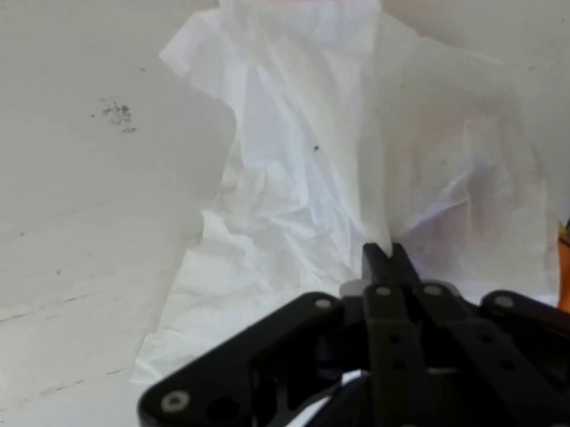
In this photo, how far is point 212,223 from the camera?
0.200 m

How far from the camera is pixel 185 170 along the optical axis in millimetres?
193

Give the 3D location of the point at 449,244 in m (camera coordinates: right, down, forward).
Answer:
(0.067, 0.013, 0.175)

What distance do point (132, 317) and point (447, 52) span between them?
19.5cm

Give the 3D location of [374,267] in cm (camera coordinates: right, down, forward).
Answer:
(3.1, 1.8, 14.6)

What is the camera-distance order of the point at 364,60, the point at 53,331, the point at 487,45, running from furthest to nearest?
the point at 487,45
the point at 53,331
the point at 364,60

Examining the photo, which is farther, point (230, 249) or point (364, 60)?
point (230, 249)

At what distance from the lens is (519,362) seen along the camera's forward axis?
3.46 inches

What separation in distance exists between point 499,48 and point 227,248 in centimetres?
17.2

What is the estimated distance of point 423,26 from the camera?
0.208 metres

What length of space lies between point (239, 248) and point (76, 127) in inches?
3.30

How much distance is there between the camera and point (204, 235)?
0.657ft

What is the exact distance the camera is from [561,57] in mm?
232

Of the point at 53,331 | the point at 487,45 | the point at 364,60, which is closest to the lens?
the point at 364,60

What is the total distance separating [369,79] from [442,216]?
63 mm

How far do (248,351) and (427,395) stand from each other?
4.1 cm

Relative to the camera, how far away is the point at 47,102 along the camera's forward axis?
17.6 centimetres

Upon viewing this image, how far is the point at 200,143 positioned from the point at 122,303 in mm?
79

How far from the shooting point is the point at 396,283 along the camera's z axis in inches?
5.28

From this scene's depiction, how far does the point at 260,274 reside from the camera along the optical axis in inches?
8.07

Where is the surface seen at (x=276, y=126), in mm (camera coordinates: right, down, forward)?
(-3, -38, 189)

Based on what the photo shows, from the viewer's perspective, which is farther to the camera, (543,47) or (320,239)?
(543,47)
